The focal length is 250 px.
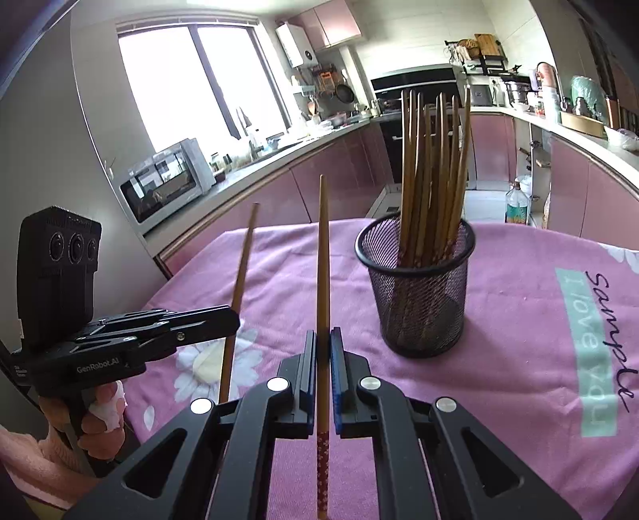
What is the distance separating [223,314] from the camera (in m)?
0.137

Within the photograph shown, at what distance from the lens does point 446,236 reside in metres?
0.164

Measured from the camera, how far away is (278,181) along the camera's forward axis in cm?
97.7

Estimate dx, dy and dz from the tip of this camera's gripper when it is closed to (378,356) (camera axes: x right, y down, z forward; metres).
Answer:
(0.049, 0.033, 0.071)

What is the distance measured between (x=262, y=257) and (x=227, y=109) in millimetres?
1643

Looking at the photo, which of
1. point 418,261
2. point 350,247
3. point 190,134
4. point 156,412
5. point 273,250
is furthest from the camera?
point 190,134

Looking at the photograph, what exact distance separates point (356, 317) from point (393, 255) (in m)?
0.077

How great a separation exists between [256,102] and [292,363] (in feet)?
7.360

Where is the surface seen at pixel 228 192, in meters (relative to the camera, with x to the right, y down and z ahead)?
(-0.320, -0.291, 0.771)

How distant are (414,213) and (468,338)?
0.381 ft

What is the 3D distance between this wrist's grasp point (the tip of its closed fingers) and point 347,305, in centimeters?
13.6

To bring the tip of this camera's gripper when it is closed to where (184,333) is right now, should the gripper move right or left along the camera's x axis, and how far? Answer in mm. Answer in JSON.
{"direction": "left", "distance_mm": 78}

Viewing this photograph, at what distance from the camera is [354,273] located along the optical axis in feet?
0.993

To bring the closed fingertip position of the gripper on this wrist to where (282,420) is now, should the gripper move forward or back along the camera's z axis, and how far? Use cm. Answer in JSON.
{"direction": "back", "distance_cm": 6.4}

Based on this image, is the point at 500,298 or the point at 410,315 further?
the point at 500,298

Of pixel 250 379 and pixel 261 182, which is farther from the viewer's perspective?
pixel 261 182

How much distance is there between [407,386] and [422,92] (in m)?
2.581

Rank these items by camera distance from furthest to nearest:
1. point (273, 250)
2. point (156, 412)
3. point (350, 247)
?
point (273, 250), point (350, 247), point (156, 412)

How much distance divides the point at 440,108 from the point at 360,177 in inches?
67.40

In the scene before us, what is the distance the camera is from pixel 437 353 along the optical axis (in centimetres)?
17.9

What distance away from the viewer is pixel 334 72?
6.465 feet

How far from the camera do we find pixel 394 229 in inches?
7.85

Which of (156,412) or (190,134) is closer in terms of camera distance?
(156,412)

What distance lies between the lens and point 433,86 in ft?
5.360

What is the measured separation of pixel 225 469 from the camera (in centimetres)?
4.1

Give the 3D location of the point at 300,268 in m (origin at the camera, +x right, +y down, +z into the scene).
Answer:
(-0.030, -0.011, 0.349)

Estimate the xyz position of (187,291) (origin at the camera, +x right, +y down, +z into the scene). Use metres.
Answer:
(-0.250, 0.028, 0.411)
